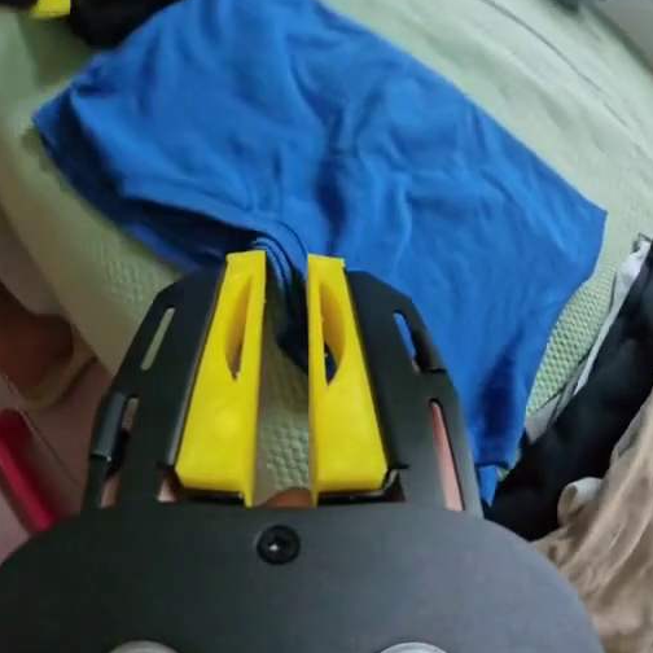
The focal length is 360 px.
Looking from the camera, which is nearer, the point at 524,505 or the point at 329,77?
the point at 524,505

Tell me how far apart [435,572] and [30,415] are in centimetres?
90.4

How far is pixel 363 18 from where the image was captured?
0.34 metres

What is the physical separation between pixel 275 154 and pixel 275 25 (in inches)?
5.65

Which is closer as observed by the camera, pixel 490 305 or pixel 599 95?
pixel 490 305

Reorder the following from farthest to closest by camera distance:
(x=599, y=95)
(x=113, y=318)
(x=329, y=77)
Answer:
(x=599, y=95) > (x=329, y=77) > (x=113, y=318)

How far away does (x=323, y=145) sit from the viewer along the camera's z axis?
0.28 metres

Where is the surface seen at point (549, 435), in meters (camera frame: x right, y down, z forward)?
(0.162, 0.083, 0.233)

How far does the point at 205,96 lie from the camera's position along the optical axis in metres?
0.26

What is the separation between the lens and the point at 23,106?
23.6cm

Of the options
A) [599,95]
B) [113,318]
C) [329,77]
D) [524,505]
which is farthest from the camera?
[599,95]

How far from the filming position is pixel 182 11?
0.22 meters

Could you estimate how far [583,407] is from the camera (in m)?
0.23

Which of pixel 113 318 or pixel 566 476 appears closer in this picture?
pixel 566 476

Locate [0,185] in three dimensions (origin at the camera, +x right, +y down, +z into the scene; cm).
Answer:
(-34.2, -13.5, 26.2)

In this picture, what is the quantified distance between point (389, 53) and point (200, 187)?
0.791 ft

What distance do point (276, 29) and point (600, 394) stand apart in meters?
0.42

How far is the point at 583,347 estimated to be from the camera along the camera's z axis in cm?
30.5

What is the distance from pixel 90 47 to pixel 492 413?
498 mm

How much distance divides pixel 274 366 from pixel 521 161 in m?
0.33

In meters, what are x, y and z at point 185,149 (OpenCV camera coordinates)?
(-0.108, -0.135, 0.243)

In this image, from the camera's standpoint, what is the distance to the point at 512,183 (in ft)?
1.05

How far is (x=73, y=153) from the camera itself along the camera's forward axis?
233mm
